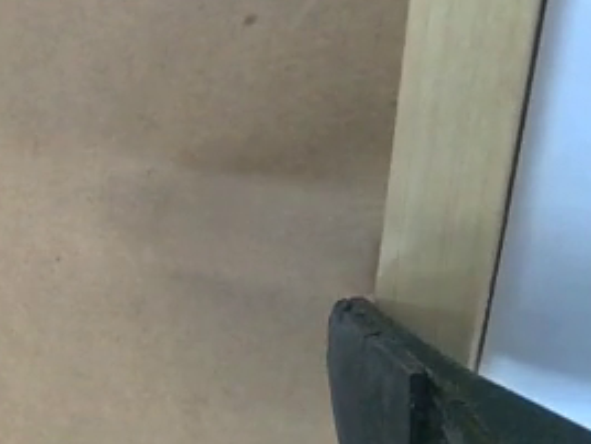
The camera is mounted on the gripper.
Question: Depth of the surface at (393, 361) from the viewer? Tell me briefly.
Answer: About 4.7 inches.

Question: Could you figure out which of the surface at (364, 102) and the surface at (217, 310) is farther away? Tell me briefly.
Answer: Farther: the surface at (217, 310)

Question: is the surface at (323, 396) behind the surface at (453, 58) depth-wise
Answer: yes

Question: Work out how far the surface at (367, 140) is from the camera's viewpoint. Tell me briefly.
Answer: 5.9 inches or so.

